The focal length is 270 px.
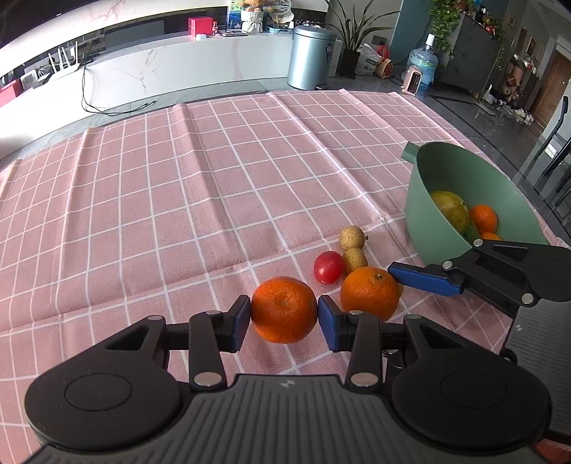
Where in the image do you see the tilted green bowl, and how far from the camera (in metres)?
[421,217], 0.221 metres

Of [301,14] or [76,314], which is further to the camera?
[301,14]

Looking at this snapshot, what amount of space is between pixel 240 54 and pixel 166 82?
46.6cm

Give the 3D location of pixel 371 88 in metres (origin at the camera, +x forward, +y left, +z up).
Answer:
(1.676, -0.624, 1.104)

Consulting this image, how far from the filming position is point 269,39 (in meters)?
1.285

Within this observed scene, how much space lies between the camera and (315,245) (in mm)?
255

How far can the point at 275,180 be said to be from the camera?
0.305 metres

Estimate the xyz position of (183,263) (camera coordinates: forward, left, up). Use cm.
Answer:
(22.2, 9.1, -2.2)

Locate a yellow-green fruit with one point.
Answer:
(448, 211)

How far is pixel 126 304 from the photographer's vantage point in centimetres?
19.2

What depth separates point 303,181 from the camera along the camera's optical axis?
31.0 centimetres

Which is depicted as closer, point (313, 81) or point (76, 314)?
point (76, 314)

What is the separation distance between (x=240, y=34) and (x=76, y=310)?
165.1cm

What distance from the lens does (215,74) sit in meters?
1.332

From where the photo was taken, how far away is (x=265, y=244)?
249 millimetres

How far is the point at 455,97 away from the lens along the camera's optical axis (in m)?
2.159

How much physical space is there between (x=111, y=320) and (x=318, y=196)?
0.804 feet

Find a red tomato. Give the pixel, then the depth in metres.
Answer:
[328, 267], 0.219 metres

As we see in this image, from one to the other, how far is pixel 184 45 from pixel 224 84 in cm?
37.0

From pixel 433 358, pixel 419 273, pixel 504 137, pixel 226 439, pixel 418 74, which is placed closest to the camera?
pixel 226 439

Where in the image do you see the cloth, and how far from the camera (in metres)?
[213, 199], 0.271 metres
